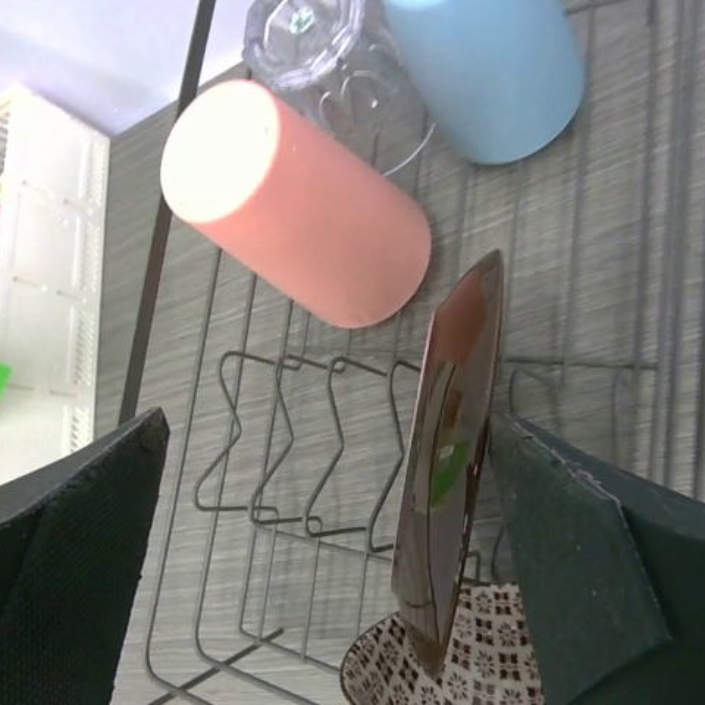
hmm, the rack at [655, 235]... left of my hand or right?
Right.

hmm, the light blue cup at [495, 66]... left of my hand or right?
Right.

remaining end effector advance to the light blue cup at [495, 66]?
About 16.6 cm.

How far does the TCP still need to travel forward to reach the level of the rack at [655, 235]?
About 14.2 cm.

